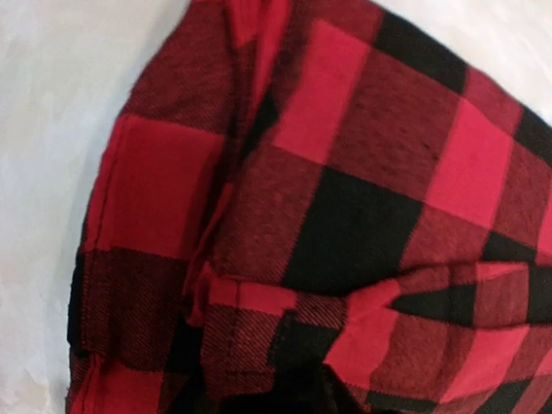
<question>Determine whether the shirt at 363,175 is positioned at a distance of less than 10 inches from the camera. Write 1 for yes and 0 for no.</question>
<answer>1</answer>
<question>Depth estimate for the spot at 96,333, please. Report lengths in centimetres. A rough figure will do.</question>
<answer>8</answer>
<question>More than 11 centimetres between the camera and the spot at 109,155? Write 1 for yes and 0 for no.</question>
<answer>0</answer>
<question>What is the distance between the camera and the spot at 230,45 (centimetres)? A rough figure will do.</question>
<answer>8</answer>
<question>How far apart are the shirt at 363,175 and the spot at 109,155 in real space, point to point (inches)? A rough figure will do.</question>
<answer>3</answer>
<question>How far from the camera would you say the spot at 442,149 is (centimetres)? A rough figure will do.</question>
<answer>10</answer>
